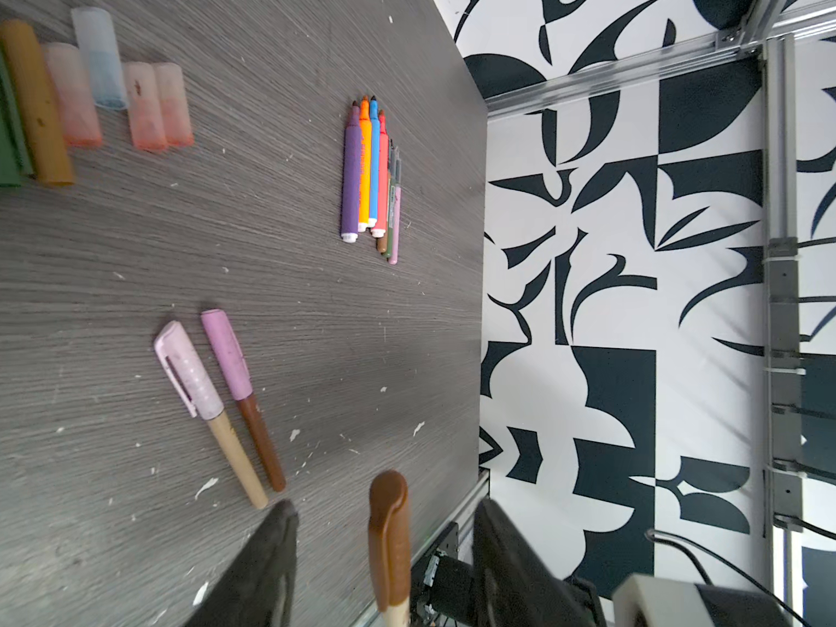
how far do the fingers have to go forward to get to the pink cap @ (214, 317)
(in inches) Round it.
Still 5 inches.

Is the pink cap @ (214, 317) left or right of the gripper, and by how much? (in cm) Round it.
10 centimeters to the left, more or less.

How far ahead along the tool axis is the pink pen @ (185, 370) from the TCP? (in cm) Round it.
11 centimeters more.

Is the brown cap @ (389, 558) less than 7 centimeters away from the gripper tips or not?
yes

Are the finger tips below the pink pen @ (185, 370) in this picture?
Yes.

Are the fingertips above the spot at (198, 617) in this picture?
Yes.

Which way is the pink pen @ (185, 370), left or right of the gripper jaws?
Left, I think.

